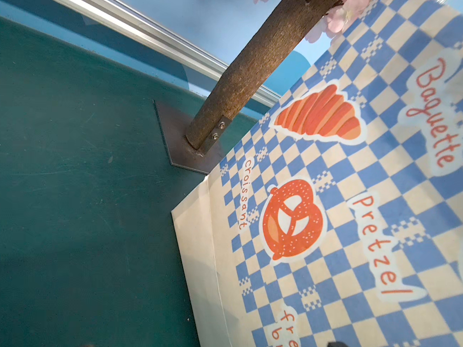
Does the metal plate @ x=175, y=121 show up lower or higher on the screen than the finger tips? higher
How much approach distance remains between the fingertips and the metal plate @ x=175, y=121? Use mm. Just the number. 371
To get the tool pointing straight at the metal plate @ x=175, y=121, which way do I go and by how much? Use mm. left: 63, then up: 27
